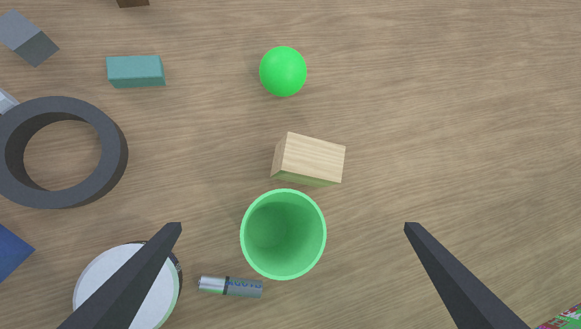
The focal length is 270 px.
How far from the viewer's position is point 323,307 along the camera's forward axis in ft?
1.022

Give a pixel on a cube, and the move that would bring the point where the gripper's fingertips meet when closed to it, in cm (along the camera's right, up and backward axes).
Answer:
(25, 38), offset (-25.2, 14.8, -12.9)

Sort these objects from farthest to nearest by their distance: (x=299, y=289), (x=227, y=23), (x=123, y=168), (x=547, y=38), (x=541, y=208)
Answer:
(x=547, y=38) → (x=541, y=208) → (x=227, y=23) → (x=299, y=289) → (x=123, y=168)

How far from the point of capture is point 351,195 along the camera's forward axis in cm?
34.5

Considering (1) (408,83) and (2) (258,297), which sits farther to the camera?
(1) (408,83)

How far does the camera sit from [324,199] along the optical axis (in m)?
0.334

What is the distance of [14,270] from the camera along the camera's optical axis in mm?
244

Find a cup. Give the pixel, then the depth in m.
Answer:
(283, 234), 0.310 m

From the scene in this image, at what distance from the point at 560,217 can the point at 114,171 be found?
64.3 cm

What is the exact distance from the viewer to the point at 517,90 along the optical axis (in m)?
0.457

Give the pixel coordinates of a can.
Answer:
(157,295)

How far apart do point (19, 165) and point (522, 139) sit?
0.673 m

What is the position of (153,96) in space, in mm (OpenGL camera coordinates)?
(-157, 78, -302)

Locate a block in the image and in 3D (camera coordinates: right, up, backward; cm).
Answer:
[307,161], at (1.8, 0.3, -27.1)

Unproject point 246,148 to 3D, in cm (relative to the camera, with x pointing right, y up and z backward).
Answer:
(-5.2, 1.9, -32.0)

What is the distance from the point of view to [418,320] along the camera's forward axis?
1.114 ft

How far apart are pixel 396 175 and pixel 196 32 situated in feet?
1.048

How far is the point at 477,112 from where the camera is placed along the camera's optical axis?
42.6 cm

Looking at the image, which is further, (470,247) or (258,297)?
(470,247)

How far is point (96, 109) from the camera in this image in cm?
26.3

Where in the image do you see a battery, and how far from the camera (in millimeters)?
[230, 286], 273 millimeters

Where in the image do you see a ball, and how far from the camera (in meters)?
[282, 71], 0.290 meters

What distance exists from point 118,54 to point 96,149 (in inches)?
4.37
